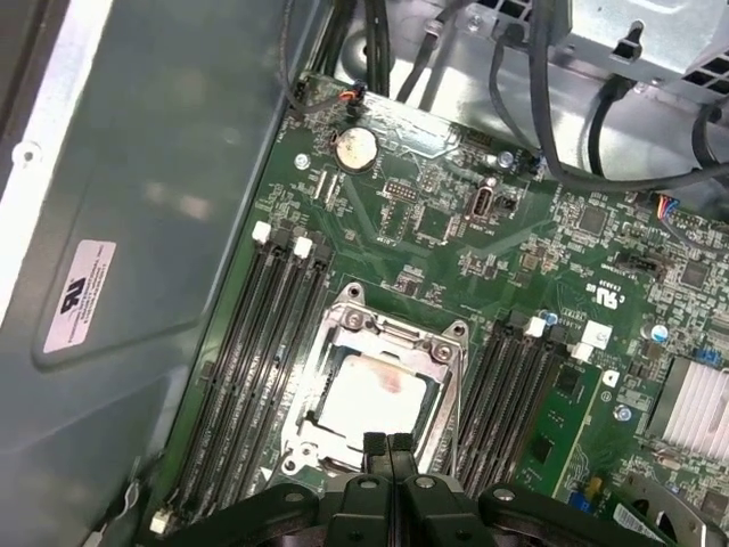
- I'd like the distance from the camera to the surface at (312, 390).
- Approximately 8.8 in.
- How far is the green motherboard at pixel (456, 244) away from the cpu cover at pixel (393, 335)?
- Approximately 2.2 in.
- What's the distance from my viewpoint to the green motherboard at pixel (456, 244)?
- Approximately 8.9 in.
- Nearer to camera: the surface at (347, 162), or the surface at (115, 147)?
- The surface at (115, 147).
